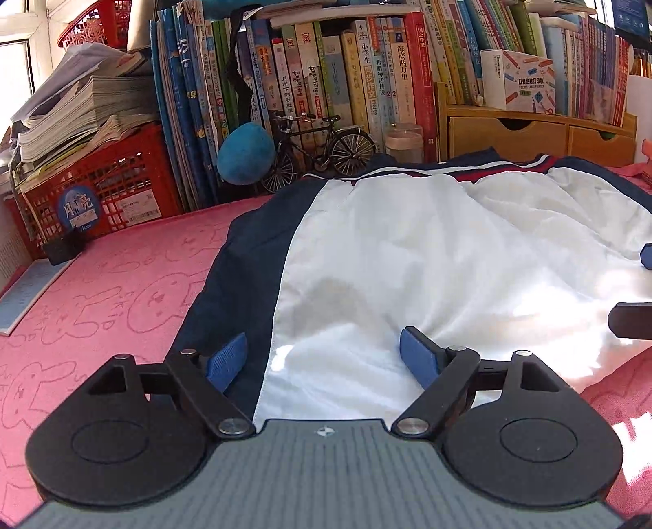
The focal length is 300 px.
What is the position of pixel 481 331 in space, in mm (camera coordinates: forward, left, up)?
(138, -79, -34)

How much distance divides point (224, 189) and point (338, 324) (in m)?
0.29

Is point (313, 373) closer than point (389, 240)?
Yes

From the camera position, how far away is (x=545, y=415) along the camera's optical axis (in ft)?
0.17

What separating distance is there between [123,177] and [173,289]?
0.734ft

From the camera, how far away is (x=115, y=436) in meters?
0.05

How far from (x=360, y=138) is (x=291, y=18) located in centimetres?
19.3

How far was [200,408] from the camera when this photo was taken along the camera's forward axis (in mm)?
65

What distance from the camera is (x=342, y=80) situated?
369mm

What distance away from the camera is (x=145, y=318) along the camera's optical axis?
210 mm

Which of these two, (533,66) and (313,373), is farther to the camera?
(533,66)

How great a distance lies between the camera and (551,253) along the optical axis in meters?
0.17

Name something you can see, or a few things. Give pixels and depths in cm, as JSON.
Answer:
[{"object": "books", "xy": [367, 81], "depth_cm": 35.9}, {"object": "pink bunny-print mat", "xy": [102, 293], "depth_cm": 25.0}, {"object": "jacket", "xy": [428, 252], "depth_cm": 18.3}, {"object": "model bicycle", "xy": [322, 153], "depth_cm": 39.1}]

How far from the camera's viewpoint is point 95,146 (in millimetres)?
241

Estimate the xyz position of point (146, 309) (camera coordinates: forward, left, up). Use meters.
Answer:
(0.219, 0.148, -0.038)

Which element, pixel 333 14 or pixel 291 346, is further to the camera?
pixel 333 14

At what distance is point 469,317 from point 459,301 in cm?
1.2

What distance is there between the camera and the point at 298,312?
16.1cm
